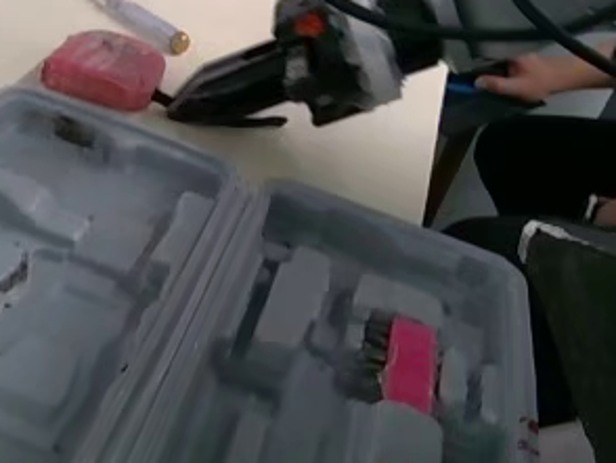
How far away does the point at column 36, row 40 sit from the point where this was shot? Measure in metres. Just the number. 0.437
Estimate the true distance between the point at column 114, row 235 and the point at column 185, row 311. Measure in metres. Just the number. 0.049
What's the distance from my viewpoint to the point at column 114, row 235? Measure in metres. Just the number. 0.311
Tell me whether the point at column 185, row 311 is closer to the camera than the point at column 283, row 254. Yes.
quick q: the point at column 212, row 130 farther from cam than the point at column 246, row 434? Yes.
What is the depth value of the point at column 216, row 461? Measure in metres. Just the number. 0.243
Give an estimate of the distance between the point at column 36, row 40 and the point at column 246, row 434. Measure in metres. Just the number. 0.280
